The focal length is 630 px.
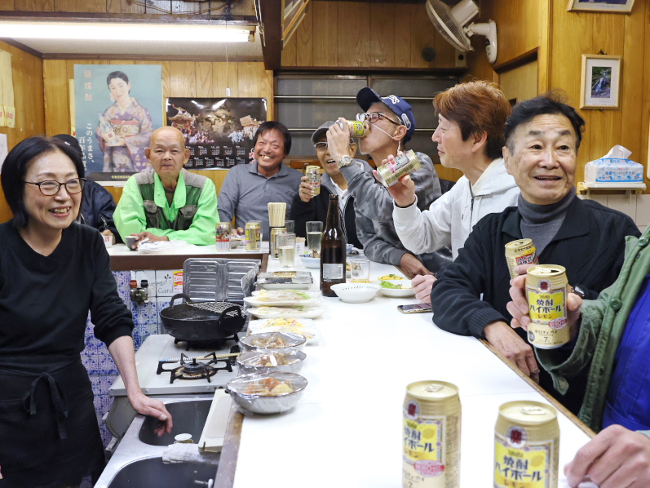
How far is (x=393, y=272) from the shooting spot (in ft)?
10.0

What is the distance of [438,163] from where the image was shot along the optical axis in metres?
6.76

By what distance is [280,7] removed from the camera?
3.40 metres

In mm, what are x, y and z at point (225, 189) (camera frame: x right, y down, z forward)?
(-820, -451, 5320)

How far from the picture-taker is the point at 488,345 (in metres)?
1.78

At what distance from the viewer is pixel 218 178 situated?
6.65 meters

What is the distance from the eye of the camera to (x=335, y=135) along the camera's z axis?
2860 millimetres

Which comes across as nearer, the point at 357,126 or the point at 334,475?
the point at 334,475

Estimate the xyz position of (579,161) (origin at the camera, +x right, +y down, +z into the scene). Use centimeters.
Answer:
(194, -62, 463)

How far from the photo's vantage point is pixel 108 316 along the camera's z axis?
2436 mm

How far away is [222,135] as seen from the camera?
21.4 feet

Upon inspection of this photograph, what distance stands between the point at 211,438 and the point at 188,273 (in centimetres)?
215

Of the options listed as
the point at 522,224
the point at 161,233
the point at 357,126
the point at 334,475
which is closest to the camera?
the point at 334,475

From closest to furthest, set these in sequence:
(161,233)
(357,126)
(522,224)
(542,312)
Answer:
(542,312)
(522,224)
(357,126)
(161,233)

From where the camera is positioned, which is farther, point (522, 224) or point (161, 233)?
point (161, 233)

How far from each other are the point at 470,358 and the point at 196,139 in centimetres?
533

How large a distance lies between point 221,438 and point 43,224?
1.14 metres

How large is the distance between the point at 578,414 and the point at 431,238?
1.41m

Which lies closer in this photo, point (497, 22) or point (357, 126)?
point (357, 126)

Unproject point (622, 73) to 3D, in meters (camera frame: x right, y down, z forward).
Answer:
(2.26, -1.29, 4.59)

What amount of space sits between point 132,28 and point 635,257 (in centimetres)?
428

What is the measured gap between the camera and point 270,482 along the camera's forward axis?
1.04 metres

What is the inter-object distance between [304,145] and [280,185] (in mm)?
1562
